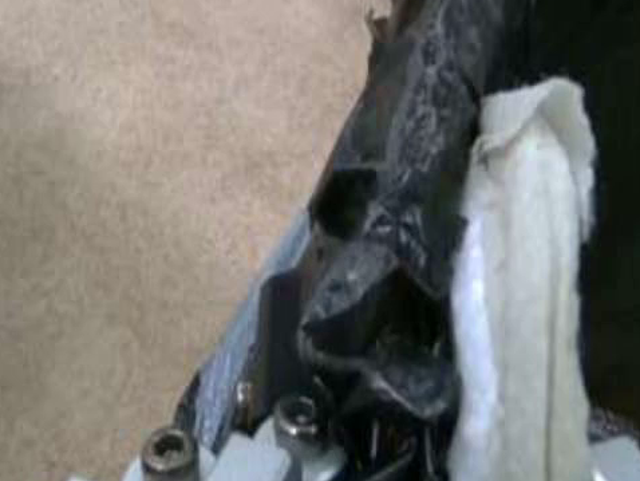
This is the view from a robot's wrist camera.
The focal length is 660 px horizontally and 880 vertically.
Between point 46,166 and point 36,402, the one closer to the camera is point 36,402.
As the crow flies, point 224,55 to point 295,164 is 189mm.
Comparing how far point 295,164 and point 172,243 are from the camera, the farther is point 295,164.
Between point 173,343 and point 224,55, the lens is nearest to point 173,343.
